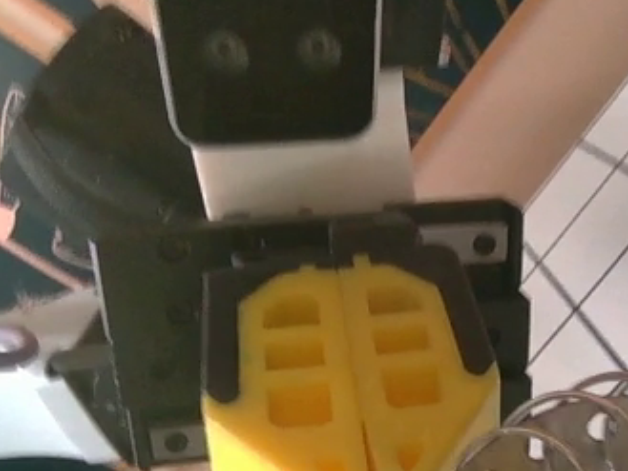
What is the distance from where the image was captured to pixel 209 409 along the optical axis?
0.12 meters

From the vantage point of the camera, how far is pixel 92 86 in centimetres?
23.5

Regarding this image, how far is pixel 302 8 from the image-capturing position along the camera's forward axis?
0.15 m

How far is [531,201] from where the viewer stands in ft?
2.30

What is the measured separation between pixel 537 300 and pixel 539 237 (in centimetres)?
8.2

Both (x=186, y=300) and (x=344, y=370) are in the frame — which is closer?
(x=344, y=370)

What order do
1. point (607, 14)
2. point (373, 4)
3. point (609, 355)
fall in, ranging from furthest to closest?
1. point (607, 14)
2. point (609, 355)
3. point (373, 4)

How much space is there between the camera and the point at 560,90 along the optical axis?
726 millimetres

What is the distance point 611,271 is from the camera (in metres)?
0.50

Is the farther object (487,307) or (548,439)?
(487,307)

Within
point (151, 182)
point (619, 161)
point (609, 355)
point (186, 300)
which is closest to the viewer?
point (186, 300)

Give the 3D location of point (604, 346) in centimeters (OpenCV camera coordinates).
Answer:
(18.4, 7.0, 45.8)

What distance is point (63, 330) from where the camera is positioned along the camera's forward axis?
0.32m

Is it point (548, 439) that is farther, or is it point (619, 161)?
point (619, 161)

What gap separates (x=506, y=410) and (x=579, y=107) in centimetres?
61.4

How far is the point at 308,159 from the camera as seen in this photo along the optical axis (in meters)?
0.17

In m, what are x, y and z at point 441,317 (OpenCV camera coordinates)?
(0.024, 0.015, 0.140)

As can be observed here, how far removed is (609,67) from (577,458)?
0.68 metres

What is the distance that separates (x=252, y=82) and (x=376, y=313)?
0.05 meters

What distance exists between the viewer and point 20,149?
0.794ft

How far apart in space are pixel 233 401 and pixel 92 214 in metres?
0.14

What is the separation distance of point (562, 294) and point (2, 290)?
558mm

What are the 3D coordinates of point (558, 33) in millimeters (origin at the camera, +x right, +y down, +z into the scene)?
(233, -192, 714)
